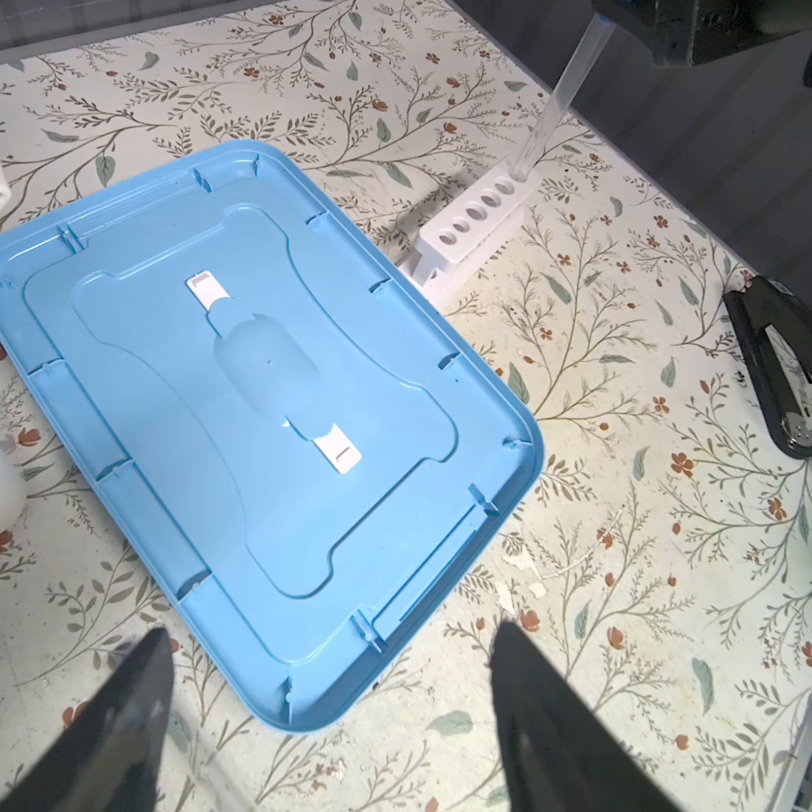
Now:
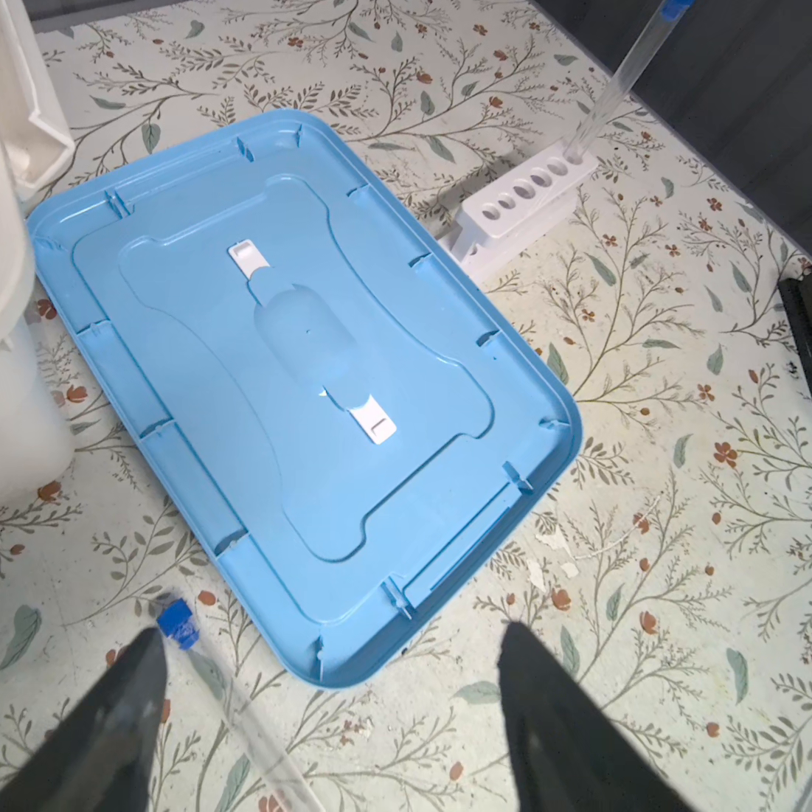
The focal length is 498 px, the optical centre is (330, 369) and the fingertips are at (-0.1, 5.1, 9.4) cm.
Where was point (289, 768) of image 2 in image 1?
out of view
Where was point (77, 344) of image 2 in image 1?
[28, 385]
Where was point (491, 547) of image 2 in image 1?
[459, 572]
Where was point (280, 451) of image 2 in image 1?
[243, 486]
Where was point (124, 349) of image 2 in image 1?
[78, 388]
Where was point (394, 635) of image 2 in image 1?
[365, 670]
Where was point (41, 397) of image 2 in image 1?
out of view
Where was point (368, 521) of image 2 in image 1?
[335, 553]
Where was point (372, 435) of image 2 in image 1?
[336, 464]
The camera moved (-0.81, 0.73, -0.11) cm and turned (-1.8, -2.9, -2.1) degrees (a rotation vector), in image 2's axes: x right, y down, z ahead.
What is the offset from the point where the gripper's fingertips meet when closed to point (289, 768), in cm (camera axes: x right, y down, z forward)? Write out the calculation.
In image 1: out of view, so can't triangulate
Depth by eye ≈ 23.9 cm
Right of the camera ≈ -2.0 cm
Down from the camera ≈ 18.0 cm
From the fingertips = (right, down, depth) - fingertips = (-2.0, 18.0, 23.9) - (-0.1, 5.1, 9.4) = (-1.9, 12.9, 14.5) cm
Is that point where the fingertips would close? no
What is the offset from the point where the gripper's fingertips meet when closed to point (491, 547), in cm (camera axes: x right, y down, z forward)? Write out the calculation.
In image 1: (459, 572)
Lens distortion: small, but non-square pixels can throw off triangulation
Depth by eye ≈ 29.1 cm
Right of the camera ≈ 9.4 cm
Down from the camera ≈ 9.8 cm
From the fingertips = (right, down, depth) - fingertips = (9.4, 9.8, 29.1) - (-0.1, 5.1, 9.4) = (9.5, 4.7, 19.7) cm
Is that point where the fingertips would close? no
